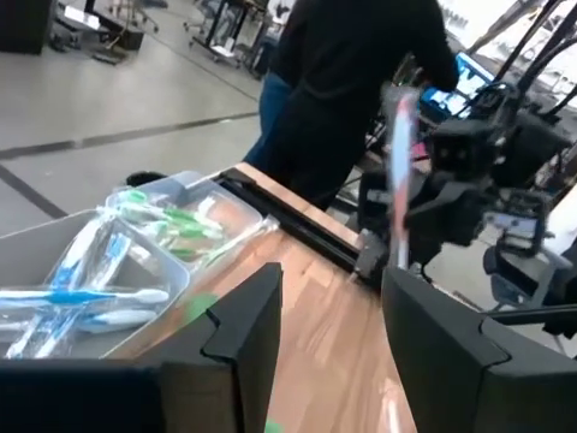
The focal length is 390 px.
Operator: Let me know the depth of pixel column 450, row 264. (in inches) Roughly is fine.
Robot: Its depth is about 127 in.
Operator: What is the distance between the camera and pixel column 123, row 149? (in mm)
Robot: Roughly 2583 mm from the viewpoint.
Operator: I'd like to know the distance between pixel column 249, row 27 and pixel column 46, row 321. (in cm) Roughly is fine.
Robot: About 610 cm.
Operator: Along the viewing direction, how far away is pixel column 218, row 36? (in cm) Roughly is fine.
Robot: Looks like 574 cm.
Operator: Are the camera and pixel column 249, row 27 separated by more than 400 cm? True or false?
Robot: true
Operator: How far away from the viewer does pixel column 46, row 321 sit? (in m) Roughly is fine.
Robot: I'd estimate 0.33 m.
